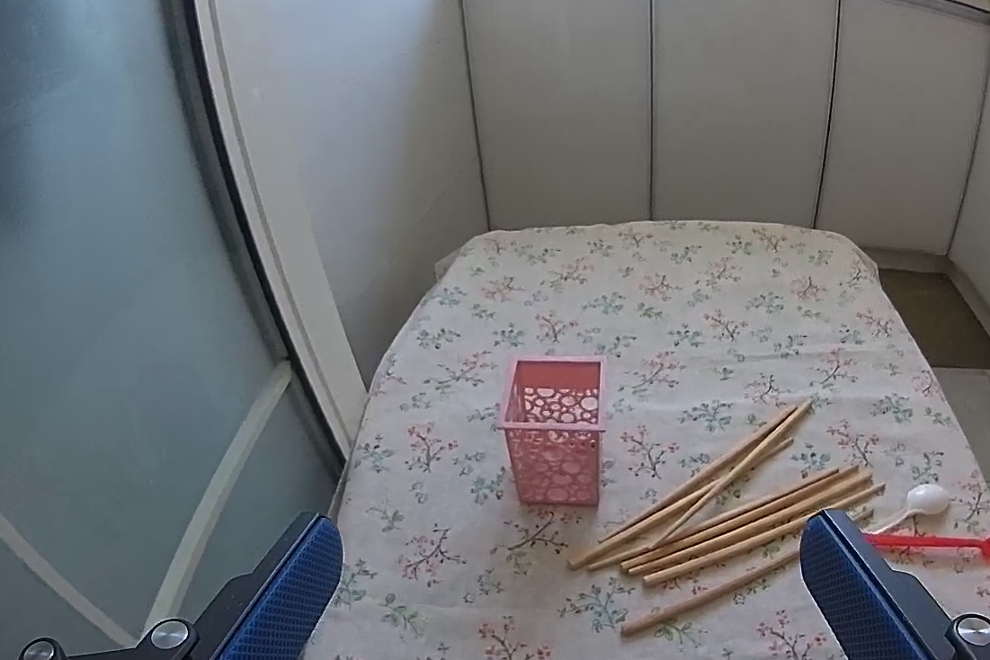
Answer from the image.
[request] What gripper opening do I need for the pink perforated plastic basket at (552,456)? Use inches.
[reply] 2.8 inches
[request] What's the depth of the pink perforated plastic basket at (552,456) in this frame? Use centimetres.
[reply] 41.2 centimetres
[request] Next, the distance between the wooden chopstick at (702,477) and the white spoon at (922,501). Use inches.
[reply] 8.0 inches
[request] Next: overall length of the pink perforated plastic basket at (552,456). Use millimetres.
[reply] 120 millimetres
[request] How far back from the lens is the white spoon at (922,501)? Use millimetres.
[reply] 406 millimetres
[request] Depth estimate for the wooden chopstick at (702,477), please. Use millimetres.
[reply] 463 millimetres
